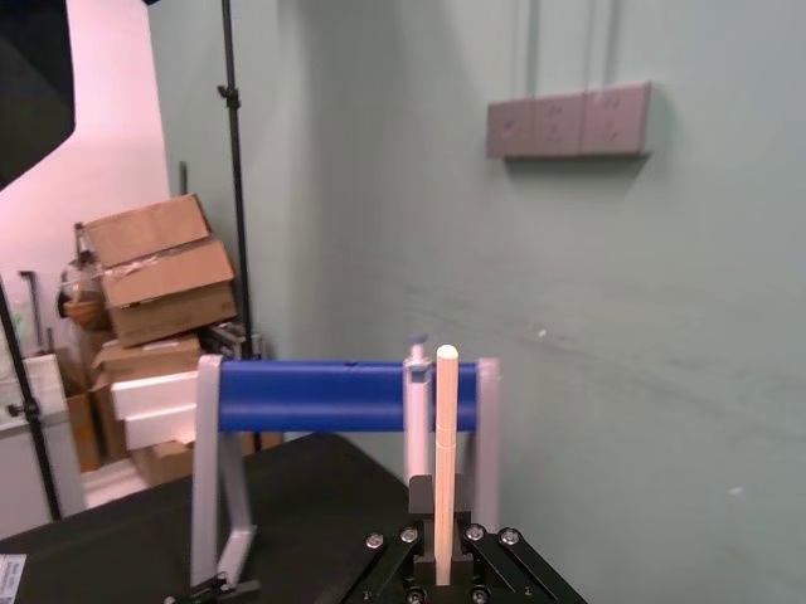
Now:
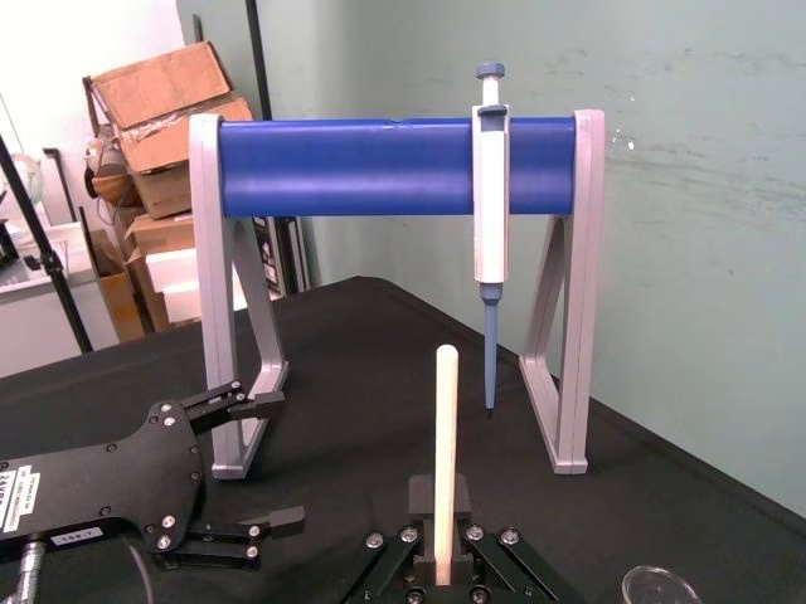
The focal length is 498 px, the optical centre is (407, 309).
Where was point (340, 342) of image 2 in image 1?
[301, 503]
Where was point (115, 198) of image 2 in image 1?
[85, 321]
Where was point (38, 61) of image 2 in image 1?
[29, 195]
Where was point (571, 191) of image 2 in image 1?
[475, 416]
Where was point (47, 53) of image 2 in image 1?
[39, 188]
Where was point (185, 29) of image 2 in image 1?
[171, 173]
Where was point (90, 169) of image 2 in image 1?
[64, 294]
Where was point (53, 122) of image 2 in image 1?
[32, 245]
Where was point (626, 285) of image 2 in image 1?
[546, 442]
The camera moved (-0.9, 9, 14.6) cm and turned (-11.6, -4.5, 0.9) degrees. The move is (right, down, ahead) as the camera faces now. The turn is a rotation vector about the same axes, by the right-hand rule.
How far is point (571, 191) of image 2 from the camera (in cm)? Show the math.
In image 1: (475, 416)
Lens distortion: small
With the camera's turn undone = (475, 416) rotated by (11.6, 4.5, -0.9) degrees = (514, 313)
Shift in y = 313 - 191 = 122 px
Pixels from centre = 313 - 309 = 4 px
Depth = (focal length · move down - pixels from centre · move ahead) / shift = (498 · 9 - 4 · 14.6) / 122 = (4482 - 58.4) / 122 = 4423.6 / 122 = 36.3 cm
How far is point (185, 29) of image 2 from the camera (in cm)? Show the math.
In image 1: (171, 173)
Lens distortion: small
With the camera's turn undone = (171, 173) rotated by (11.6, 4.5, -0.9) degrees = (198, 67)
Shift in y = 67 - 29 = 38 px
Pixels from centre = 67 - 309 = -242 px
Depth = (focal length · move down - pixels from centre · move ahead) / shift = (498 · 9 - (-242) · 14.6) / 38 = (4482 - (-3533.2)) / 38 = 8015.2 / 38 = 210.9 cm
